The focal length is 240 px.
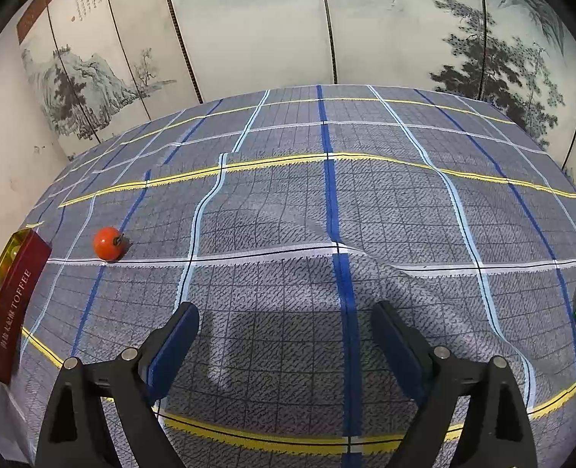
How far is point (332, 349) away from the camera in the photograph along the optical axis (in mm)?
106

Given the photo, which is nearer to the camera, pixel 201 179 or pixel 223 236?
pixel 223 236

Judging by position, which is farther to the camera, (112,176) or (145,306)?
(112,176)

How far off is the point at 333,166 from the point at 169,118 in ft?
1.483

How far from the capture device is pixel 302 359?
4.16 inches

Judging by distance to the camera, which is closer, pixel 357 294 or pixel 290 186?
pixel 357 294

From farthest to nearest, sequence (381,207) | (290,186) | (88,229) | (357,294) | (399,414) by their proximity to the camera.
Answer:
(88,229) > (290,186) > (381,207) > (357,294) > (399,414)

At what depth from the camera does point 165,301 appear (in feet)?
0.456

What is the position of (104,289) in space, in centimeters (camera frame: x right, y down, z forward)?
(-15.9, 4.7, 15.3)

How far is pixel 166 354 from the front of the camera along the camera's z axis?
0.069 meters

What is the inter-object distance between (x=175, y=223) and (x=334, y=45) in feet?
2.410

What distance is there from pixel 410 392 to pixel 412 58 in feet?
2.653

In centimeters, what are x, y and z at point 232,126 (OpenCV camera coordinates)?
(-8.2, -15.9, 31.5)

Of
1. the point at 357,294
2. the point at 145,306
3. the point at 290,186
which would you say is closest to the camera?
the point at 357,294

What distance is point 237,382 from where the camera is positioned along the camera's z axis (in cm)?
10.2

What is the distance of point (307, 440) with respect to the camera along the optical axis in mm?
77

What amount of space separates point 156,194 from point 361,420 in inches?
10.49

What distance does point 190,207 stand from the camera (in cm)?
19.9

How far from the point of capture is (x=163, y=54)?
626 mm

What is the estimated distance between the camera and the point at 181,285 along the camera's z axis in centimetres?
14.6

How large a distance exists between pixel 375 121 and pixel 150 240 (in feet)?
0.963

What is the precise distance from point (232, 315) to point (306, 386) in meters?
0.058

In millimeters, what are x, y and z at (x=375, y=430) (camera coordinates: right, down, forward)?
(41, 90, 74)
